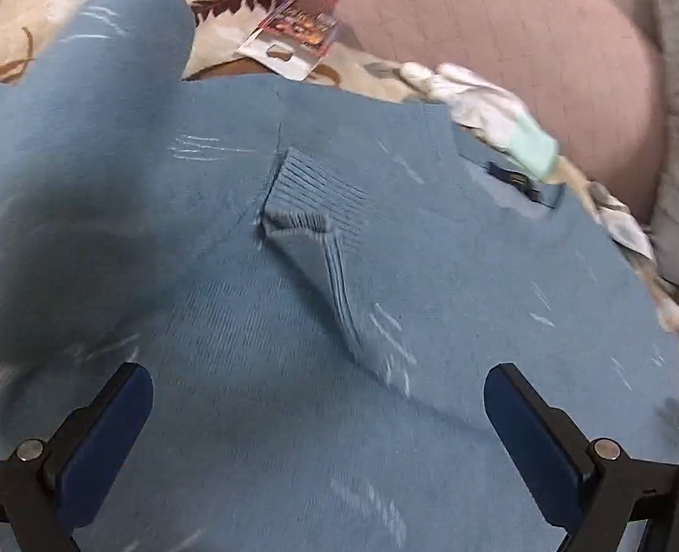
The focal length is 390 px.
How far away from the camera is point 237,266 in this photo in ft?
0.538

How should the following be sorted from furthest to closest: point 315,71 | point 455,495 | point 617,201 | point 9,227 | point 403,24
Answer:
1. point 617,201
2. point 403,24
3. point 315,71
4. point 455,495
5. point 9,227

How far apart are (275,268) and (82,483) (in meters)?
0.125

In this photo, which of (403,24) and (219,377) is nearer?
(219,377)

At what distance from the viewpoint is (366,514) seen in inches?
5.45

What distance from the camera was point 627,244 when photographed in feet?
1.096

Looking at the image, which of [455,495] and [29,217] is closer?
[29,217]

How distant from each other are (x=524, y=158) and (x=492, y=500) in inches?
11.39

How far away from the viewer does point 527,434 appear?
3.27 inches

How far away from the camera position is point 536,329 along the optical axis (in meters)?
0.230

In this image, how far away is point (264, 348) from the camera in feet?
0.505

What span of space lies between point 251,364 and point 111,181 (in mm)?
87

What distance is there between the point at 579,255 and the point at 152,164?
32.6 centimetres

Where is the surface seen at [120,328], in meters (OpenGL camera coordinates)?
(-0.086, -0.022, -0.134)

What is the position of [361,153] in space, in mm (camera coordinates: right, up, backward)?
(14, 75, -228)

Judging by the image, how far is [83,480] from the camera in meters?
0.060

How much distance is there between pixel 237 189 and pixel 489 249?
0.164m

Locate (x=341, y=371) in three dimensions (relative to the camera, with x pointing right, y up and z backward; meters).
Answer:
(0.001, -0.041, -0.164)

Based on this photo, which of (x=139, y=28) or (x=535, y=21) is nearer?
(x=139, y=28)

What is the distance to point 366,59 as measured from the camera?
0.315 meters

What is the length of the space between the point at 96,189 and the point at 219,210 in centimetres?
6.3

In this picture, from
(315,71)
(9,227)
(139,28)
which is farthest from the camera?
(315,71)

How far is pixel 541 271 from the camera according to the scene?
25.8 cm
